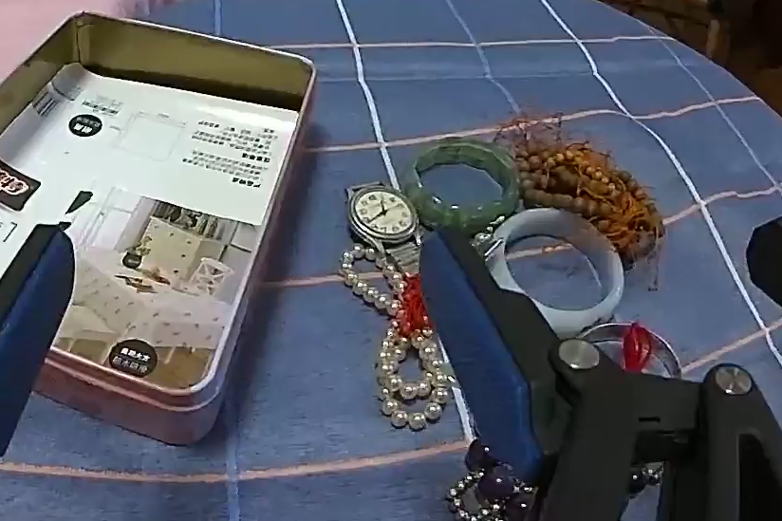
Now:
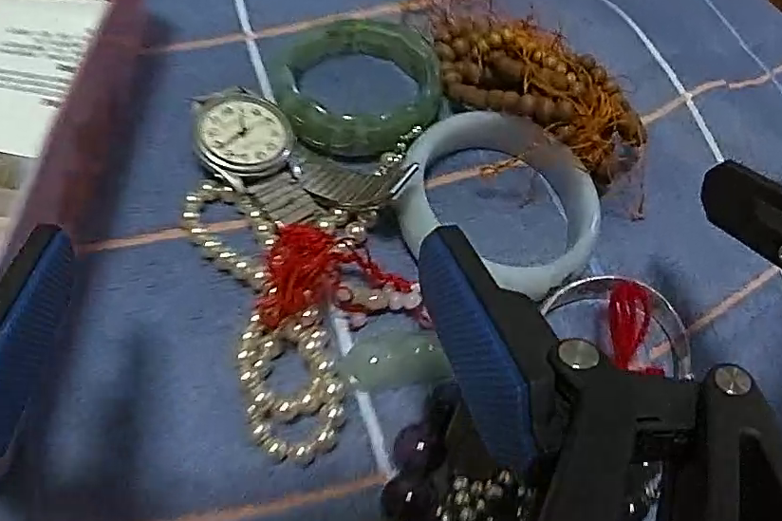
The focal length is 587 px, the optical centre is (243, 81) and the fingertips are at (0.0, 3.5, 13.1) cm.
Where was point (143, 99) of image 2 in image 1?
[308, 184]
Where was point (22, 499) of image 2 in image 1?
[221, 448]
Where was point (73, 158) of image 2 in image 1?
[277, 221]
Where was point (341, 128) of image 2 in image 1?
[450, 214]
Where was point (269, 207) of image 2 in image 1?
[400, 263]
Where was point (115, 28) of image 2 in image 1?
[300, 135]
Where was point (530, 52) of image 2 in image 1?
[583, 167]
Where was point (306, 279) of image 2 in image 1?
[425, 311]
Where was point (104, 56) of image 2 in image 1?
[295, 155]
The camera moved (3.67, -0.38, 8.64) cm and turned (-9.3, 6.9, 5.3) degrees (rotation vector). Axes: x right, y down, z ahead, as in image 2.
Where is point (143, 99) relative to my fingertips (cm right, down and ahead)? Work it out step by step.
Match in image 1: (308, 184)
Lens distortion: small
With the camera's turn undone = (308, 184) rotated by (9.3, -6.9, -5.3) degrees = (241, 84)
Parallax in x = 241 - 143 = 98 px
Pixels from centre = 241 - 243 = -2 px
Depth = (focal length * move right - pixels from centre * move ahead) / parallax = (587 * 3.67 - (-2) * 8.64) / 98 = (2154.29 - (-17.28)) / 98 = 2171.57 / 98 = 22.2 cm
Right of the camera = (x - centre x) * depth / focal length = (143 - 243) * 22.2 / 587 = -3.8 cm
Down from the camera = (y - centre y) * depth / focal length = (99 - 81) * 22.2 / 587 = 0.7 cm
Offset = (right, down, depth) - fingertips = (-3.8, 0.7, 22.2) - (0.0, 3.5, 13.1) = (-3.8, -2.8, 9.1) cm
Would the fingertips close on that exact spot? no
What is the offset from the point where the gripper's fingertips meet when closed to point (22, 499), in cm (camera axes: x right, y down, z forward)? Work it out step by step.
Match in image 1: (221, 448)
Lens distortion: too large to triangulate
Estimated depth ≈ 11.6 cm
Right of the camera ≈ -5.8 cm
Down from the camera ≈ 10.9 cm
Offset = (right, down, depth) - fingertips = (-5.8, 10.9, 11.6) - (0.0, 3.5, 13.1) = (-5.8, 7.4, -1.5) cm
Would the fingertips close on that exact spot? no
